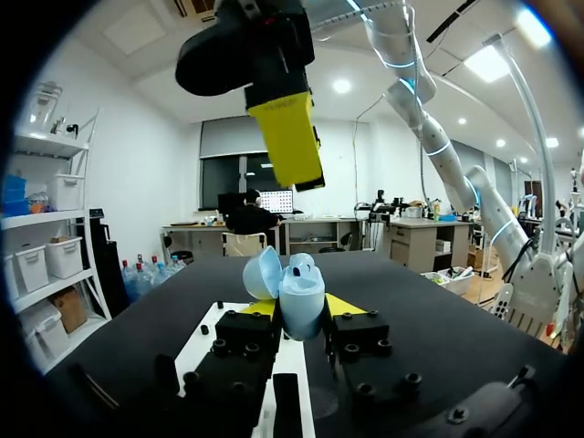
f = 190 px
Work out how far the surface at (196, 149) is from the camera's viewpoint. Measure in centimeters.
282.3 centimeters from the camera.
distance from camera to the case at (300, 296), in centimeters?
About 8.5 centimeters.
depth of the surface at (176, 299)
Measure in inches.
Roughly 12.4 inches from the viewpoint.
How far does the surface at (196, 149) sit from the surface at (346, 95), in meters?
Around 2.574 meters.
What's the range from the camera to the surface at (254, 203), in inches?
Somewhere near 83.2 inches.
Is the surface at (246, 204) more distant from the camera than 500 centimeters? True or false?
False
